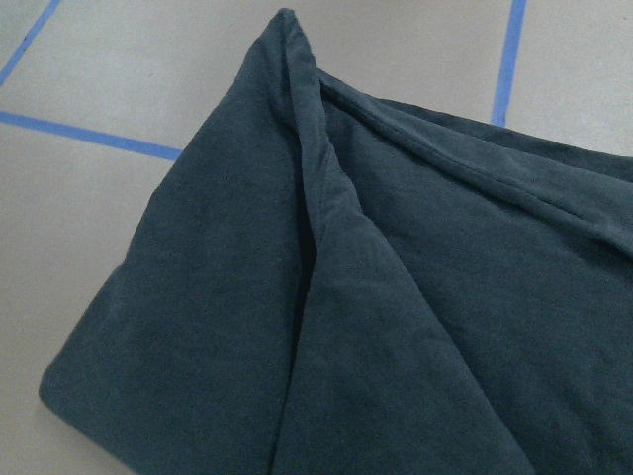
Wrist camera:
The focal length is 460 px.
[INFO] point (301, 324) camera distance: 23.4cm
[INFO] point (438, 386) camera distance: 21.0cm
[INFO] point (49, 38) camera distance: 38.8cm
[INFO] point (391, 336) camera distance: 22.0cm
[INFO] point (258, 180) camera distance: 26.3cm
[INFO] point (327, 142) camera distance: 27.6cm
